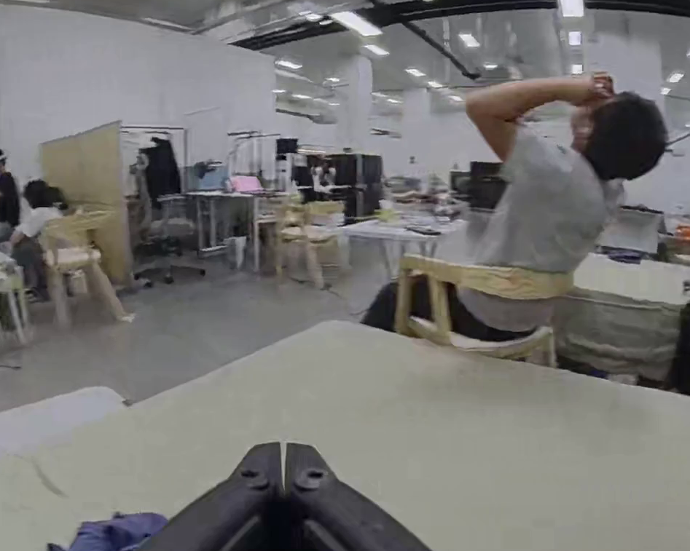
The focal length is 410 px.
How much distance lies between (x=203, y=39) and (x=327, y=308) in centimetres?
477.3

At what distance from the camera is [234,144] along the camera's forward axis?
560.6cm

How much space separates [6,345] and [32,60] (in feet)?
11.148

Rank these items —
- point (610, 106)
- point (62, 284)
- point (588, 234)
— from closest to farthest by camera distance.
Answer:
point (610, 106)
point (588, 234)
point (62, 284)

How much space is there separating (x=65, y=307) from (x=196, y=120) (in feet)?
12.213

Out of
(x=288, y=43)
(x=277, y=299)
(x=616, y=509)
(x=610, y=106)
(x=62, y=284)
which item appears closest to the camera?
(x=616, y=509)

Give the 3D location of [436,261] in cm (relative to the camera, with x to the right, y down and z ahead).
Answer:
(27.9, -4.2, 124.9)

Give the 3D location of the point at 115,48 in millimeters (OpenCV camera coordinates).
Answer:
(-2759, -2843, 4060)

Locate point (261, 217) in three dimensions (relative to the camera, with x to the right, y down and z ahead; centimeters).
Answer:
(-78.6, -54.6, 382.0)

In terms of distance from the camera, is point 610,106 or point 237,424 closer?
point 237,424

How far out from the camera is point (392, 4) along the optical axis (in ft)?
18.892

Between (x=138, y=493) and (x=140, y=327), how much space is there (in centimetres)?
210.4

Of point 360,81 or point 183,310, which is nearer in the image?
point 183,310

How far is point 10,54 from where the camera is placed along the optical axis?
2978 millimetres

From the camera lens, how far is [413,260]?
1.355 meters

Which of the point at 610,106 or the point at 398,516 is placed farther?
the point at 610,106

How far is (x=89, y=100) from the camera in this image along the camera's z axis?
3.902m

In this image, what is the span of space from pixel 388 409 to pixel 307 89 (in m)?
8.217

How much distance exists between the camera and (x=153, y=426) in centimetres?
68.5

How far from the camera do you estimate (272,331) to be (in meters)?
2.436

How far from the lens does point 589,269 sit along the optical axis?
209.6 cm

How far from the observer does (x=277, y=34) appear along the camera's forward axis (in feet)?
22.941

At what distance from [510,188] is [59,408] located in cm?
134.9
